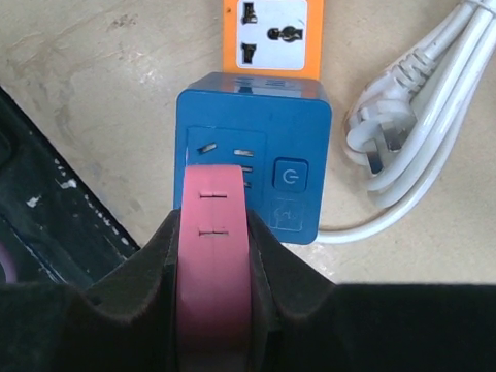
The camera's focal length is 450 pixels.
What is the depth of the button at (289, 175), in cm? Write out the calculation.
True size ≈ 1.3 cm
Edge pixels: (289, 191), (291, 158)
Size in pixels = √((291 - 289)² + (191 - 158)²) = 33 px
Distance = focal length × true size / size in pixels = 450 × 1.3 / 33 = 17.7 cm
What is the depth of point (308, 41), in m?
0.21
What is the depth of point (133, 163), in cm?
28.6
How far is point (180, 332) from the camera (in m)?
0.08
